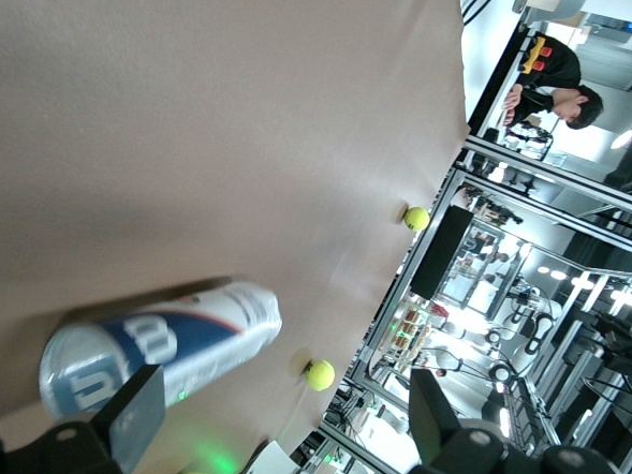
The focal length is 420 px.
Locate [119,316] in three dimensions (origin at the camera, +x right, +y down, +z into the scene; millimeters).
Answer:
(-143, 58, 302)

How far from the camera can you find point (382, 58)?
52.3cm

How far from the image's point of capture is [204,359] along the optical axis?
1.068ft

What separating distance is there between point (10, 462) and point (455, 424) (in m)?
0.12

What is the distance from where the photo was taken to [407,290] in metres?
2.05

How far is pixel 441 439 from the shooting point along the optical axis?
0.12m

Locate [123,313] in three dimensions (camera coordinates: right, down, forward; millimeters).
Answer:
(-144, 58, 310)

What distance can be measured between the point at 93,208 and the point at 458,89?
968mm

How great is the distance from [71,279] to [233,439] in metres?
0.56

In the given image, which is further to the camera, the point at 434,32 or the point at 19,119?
the point at 434,32

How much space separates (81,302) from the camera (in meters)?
0.28

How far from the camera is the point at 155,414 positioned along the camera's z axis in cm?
14.5

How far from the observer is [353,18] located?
1.366 ft

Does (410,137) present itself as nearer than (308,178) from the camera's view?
No

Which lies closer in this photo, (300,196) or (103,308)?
(103,308)

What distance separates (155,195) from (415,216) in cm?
90.4

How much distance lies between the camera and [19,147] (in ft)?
0.65
